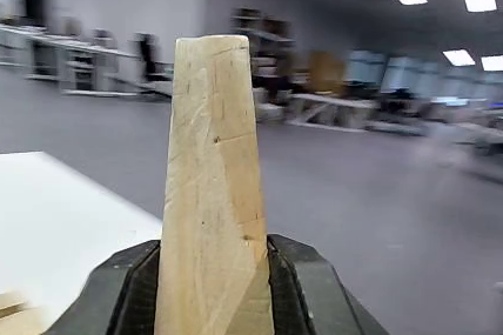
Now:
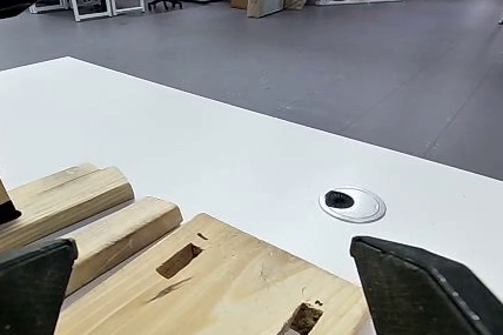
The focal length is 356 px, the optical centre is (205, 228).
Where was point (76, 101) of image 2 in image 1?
[31, 209]
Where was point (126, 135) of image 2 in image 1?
[68, 261]
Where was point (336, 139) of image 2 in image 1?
hidden
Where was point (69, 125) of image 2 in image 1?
[15, 238]
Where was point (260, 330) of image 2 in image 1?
out of view
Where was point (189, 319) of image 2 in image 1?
out of view
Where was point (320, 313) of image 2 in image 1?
out of view
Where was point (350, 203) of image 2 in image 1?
out of view
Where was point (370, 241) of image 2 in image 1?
on the gripper
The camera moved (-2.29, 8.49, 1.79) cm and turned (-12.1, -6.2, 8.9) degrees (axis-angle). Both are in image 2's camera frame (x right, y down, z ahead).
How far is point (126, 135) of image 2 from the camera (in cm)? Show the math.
Same point in image 1: (68, 261)
Lens distortion: small
Corrected for the turn = (68, 261) rotated by (12.1, 6.2, -8.9) degrees = (112, 203)
Shift in y = 203 - 135 = 68 px
Pixels from centre = 203 - 228 = -25 px
Depth = (focal length × move down - pixels from centre × move ahead) / shift = (356 × 8.49 - (-25) × 1.79) / 68 = (3022.44 - (-44.75)) / 68 = 3067.19 / 68 = 45.1 cm
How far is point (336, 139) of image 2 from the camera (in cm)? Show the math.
Same point in image 1: hidden, so can't triangulate
Estimated depth ≈ 42.4 cm
